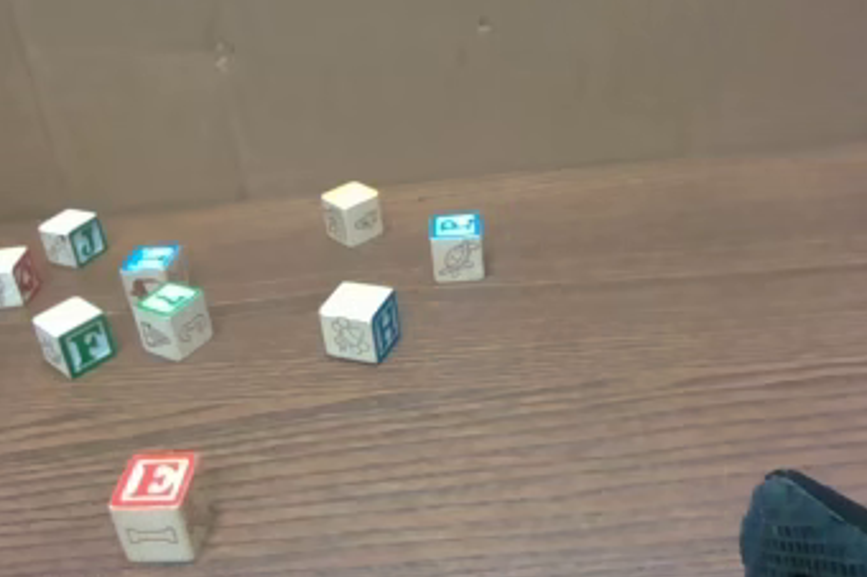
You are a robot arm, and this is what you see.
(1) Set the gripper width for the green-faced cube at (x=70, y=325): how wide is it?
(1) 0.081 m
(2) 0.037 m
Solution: 2
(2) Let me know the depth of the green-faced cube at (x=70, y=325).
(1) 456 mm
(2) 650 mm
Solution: 1
